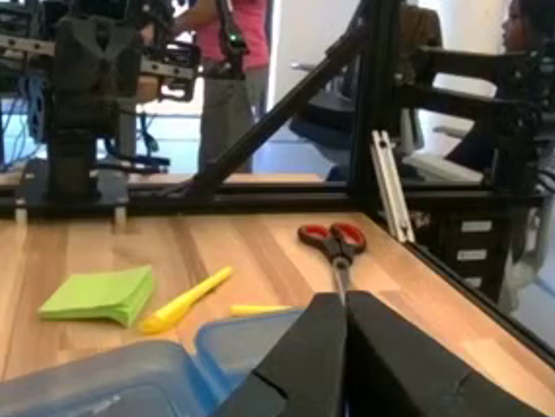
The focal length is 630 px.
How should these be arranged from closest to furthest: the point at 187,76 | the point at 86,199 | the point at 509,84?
1. the point at 187,76
2. the point at 86,199
3. the point at 509,84

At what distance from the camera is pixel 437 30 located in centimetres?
308.5

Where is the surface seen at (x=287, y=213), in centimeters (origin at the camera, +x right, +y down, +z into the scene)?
(1.2, 0.6, 80.0)

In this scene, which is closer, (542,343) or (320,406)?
(320,406)

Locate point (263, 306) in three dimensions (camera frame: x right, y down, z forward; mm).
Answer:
(-12, 86, 552)

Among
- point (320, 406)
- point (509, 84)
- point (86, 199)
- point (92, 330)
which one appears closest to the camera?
point (320, 406)

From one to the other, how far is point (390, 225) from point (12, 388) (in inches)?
18.87

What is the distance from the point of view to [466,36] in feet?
13.000

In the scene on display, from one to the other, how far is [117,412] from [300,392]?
0.357m

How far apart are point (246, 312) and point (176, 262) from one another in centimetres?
12.4

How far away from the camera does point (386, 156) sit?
0.788 meters

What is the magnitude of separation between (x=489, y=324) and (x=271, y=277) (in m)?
0.205

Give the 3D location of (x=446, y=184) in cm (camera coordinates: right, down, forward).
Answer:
(24.6, -3.5, 91.6)

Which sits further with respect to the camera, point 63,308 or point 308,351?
point 63,308

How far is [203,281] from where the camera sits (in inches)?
22.82

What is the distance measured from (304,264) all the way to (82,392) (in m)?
0.301

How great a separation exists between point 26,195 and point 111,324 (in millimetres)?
276

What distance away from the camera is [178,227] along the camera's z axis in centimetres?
72.5

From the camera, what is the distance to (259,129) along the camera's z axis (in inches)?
31.30

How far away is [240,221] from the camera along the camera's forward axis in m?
0.763

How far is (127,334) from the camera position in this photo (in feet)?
1.613

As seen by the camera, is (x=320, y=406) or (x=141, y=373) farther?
(x=141, y=373)

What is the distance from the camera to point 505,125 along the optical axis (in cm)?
88.8
